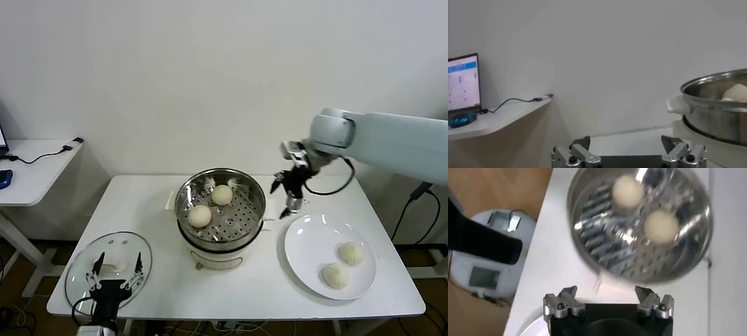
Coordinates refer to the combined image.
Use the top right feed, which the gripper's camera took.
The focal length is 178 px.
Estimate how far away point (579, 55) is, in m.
0.702
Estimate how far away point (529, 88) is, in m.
0.754
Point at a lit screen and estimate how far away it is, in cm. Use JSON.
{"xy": [462, 83], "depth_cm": 72.3}
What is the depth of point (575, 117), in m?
0.770
